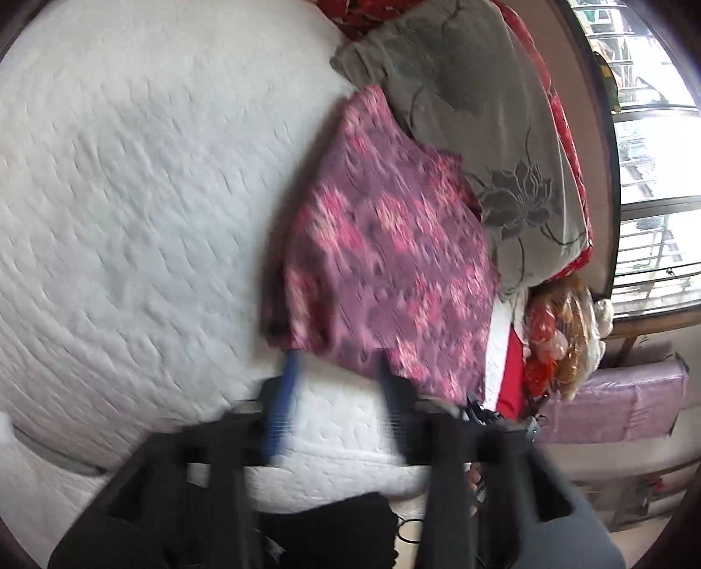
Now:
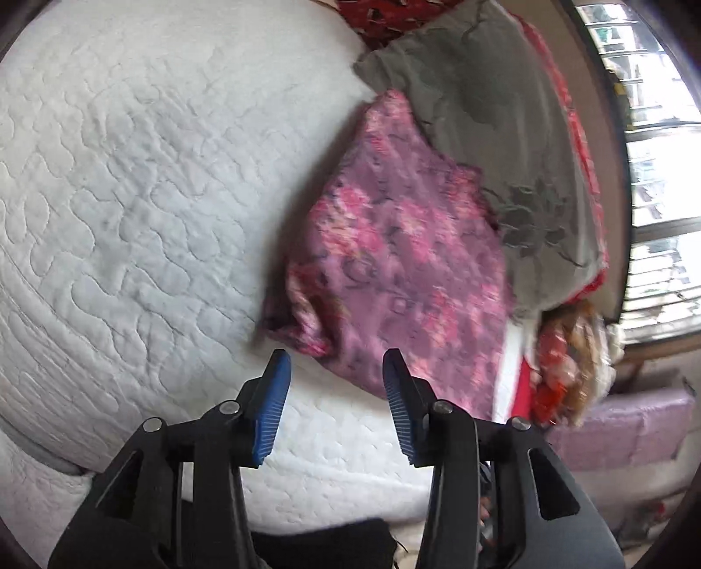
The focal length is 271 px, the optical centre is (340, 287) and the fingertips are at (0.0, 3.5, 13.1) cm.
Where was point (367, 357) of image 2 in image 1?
[356, 345]
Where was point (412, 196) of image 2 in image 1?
[392, 190]
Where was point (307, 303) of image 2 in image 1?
[302, 303]
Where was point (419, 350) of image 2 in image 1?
[404, 334]
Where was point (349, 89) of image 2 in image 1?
[328, 86]
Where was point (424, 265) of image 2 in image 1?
[405, 255]
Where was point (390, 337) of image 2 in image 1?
[377, 326]
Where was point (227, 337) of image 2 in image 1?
[229, 337]
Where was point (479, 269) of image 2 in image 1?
[460, 253]
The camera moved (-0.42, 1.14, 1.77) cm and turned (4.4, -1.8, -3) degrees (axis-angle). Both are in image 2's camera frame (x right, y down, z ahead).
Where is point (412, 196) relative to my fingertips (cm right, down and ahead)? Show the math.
Same point in image 1: (392, 190)
Lens distortion: small
Without the rotation = (392, 190) rotated by (-4.4, 1.8, 3) degrees = (404, 215)
Parallax in y = 215 − 196 = 19 px
Pixels from centre = 215 − 287 = -72 px
Depth = (focal length × move down − pixels from centre × move ahead) ÷ parallax = (271 × 1.14 − (-72) × 1.77) ÷ 19 = (308.94 − (-127.44)) ÷ 19 = 436.38 ÷ 19 = 23.0 cm
Right of the camera ≈ 6.5 cm
Down from the camera ≈ -8.2 cm
From the fingertips = (right, down, depth) − fingertips = (6.5, -8.2, 23.0) − (0.0, 3.5, 13.1) = (6.5, -11.7, 9.9) cm
Would closing now pinch that exact spot? no
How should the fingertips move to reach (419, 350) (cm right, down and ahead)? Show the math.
Same point in image 1: (404, 334)
Lens distortion: too large to triangulate
Estimated depth ≈ 21.5 cm
Right of the camera ≈ 6.5 cm
Down from the camera ≈ 5.2 cm
From the fingertips = (right, down, depth) − fingertips = (6.5, 5.2, 21.5) − (0.0, 3.5, 13.1) = (6.5, 1.7, 8.4) cm
Would closing now pinch that exact spot? no
